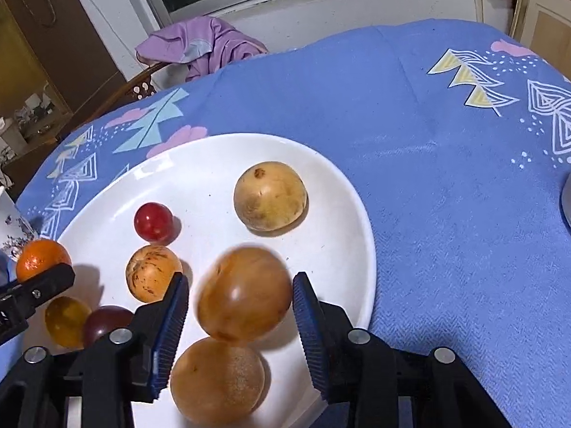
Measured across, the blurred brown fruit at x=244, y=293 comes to 3.5 centimetres.
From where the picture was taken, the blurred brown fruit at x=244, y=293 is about 10.6 centimetres away.
